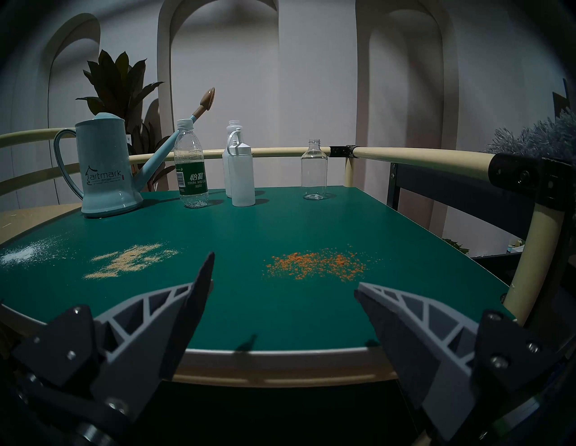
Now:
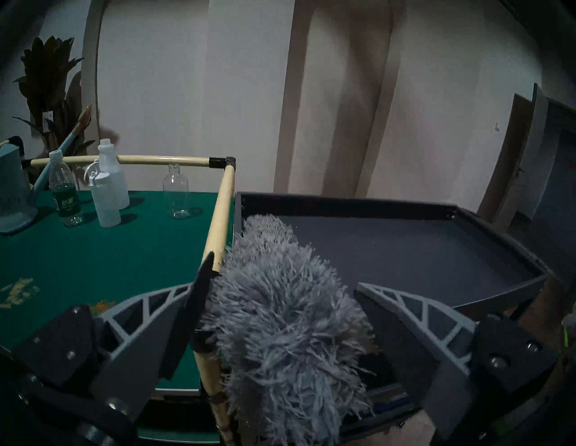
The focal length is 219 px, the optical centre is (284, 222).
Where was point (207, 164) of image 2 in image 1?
[328, 152]
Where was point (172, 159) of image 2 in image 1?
[291, 150]
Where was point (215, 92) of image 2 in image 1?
[291, 114]
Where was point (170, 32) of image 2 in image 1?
[242, 62]
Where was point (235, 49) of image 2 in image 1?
[308, 72]
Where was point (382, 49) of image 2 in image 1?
[438, 63]
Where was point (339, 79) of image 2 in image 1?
[404, 94]
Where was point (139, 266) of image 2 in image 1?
[311, 229]
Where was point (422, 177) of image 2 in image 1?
hidden
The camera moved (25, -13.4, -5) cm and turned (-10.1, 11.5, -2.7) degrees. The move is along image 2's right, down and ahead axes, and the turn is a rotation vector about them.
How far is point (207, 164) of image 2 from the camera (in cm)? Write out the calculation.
In image 1: (328, 152)
Lens distortion: small
Without the rotation = (328, 152) rotated by (10.1, -11.5, 2.7) degrees = (289, 110)
Disparity in x = 289 - 207 = 82 px
Pixels from centre = 289 - 284 = 5 px
Depth = (focal length * move right - pixels from centre * move ahead) / disparity = (219 * 25 - 5 * (-5)) / 82 = (5475 - (-25)) / 82 = 5500 / 82 = 67.1 cm
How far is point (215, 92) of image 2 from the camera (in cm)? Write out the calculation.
In image 1: (291, 114)
Lens distortion: too large to triangulate
Estimated depth ≈ 127.7 cm
